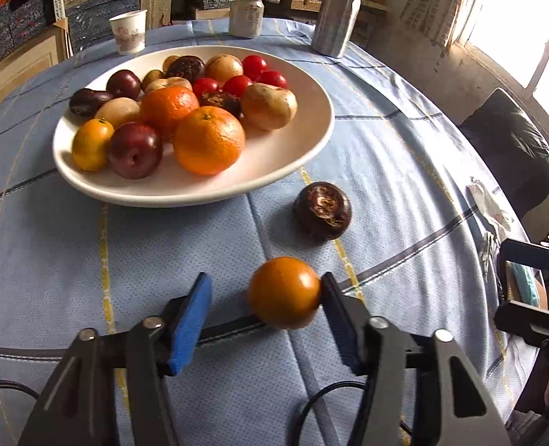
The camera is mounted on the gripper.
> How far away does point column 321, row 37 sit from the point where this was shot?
34.0 cm
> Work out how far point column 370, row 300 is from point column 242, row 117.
17.2 cm
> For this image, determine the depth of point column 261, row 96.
15.9 cm
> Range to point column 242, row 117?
17.9 cm
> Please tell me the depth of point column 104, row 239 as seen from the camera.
12.8 cm
